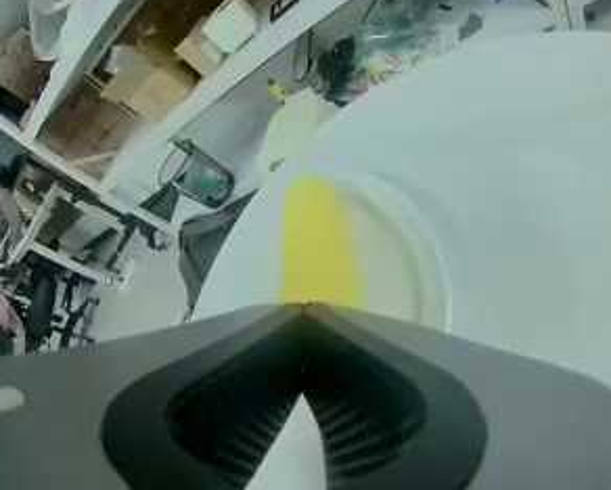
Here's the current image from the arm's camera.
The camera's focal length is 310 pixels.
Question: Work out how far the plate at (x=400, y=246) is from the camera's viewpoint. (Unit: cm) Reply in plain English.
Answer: Close to 20.5 centimeters.

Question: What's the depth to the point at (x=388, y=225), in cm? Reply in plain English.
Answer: Depth: 21.3 centimeters.

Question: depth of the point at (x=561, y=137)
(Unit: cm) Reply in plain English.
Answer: About 15.3 centimeters from the camera.

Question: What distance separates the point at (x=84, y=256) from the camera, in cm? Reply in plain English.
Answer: The camera is 299.6 centimeters from the point at (x=84, y=256).

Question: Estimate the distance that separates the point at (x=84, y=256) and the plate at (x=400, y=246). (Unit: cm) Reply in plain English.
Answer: Somewhere around 364.9 centimeters.

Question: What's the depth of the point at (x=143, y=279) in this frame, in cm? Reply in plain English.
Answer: About 196.8 centimeters.

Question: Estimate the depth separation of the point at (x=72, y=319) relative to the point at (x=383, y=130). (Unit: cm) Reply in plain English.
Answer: It's 202.6 centimeters deeper.

